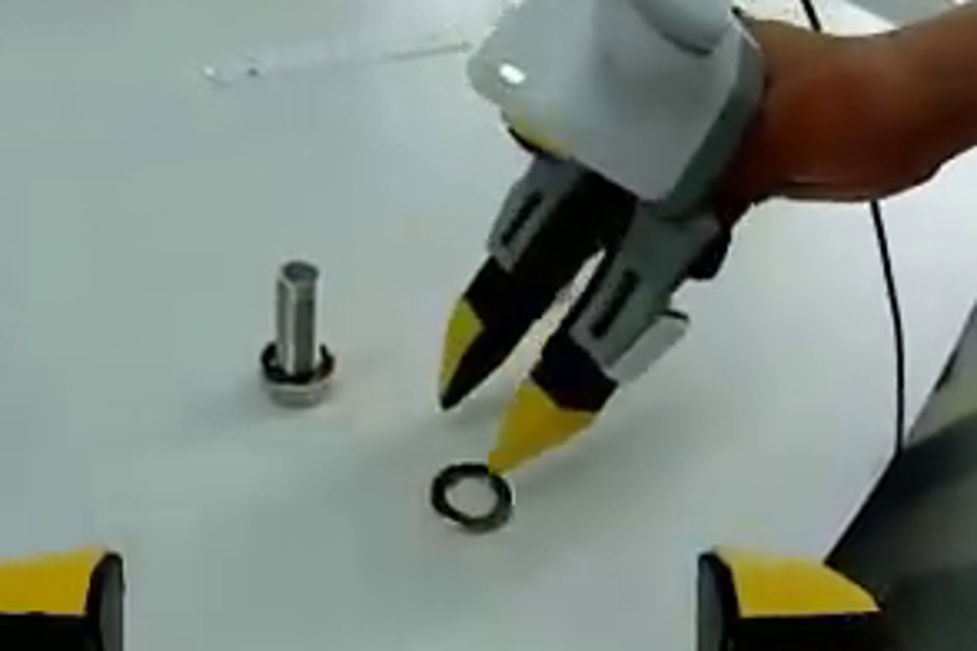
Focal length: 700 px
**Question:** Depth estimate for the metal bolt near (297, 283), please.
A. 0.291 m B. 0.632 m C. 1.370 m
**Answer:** A.

